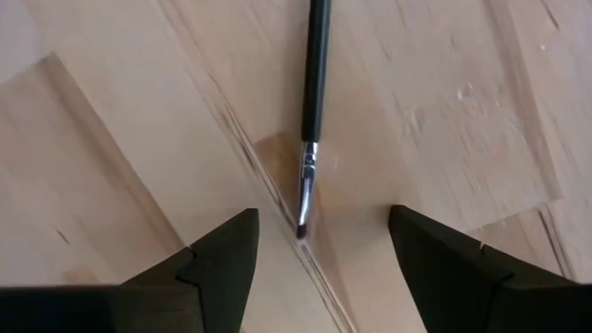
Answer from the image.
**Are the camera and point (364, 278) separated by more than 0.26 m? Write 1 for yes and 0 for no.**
0

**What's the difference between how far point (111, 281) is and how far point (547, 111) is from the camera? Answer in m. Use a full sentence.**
The front-to-back separation from point (547, 111) back to point (111, 281) is 0.026 m.

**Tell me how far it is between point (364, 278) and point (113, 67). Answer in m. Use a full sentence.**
Taking depth into account, point (364, 278) and point (113, 67) are 0.113 m apart.

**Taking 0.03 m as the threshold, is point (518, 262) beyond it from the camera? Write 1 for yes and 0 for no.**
1

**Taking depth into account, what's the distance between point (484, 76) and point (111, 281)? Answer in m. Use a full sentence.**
The segment joining point (484, 76) and point (111, 281) has a length of 0.152 m.

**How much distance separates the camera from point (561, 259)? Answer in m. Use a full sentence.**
The distance from the camera to point (561, 259) is 0.109 m.

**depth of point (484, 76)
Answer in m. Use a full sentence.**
Point (484, 76) lies at roughly 0.091 m from the camera.

